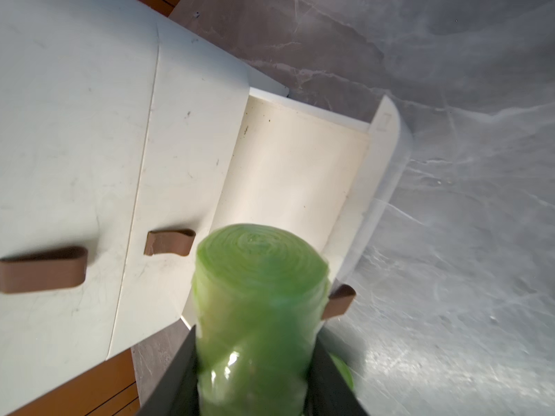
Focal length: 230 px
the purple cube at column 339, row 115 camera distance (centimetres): Not in this picture.
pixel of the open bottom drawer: column 292, row 162
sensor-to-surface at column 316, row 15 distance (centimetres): 22.6
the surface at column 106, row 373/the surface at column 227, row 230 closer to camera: surface at column 227, row 230
